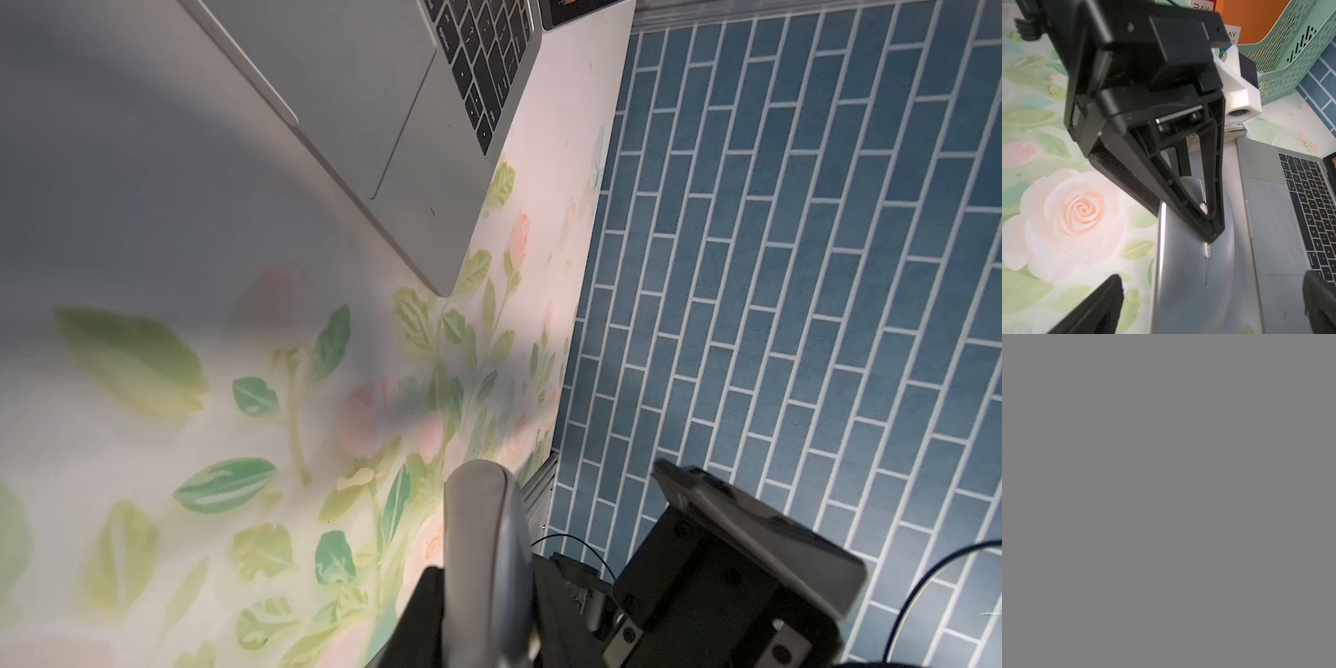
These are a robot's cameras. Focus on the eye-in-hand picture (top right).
the wireless mouse seen at 1193,275 range from camera: 0.109 meters
depth reading for the laptop seen at 1270,203: 0.279 meters
the point at 1326,212 depth estimate: 0.291 meters
